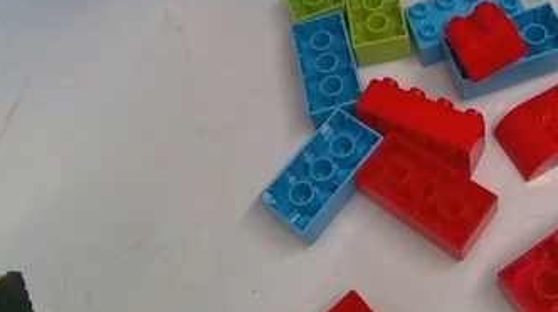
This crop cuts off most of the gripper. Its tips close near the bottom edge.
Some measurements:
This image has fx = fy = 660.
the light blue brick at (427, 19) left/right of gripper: Right.
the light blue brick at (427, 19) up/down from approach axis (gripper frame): 7.0 centimeters down.
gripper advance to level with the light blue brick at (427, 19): 28.2 centimeters.
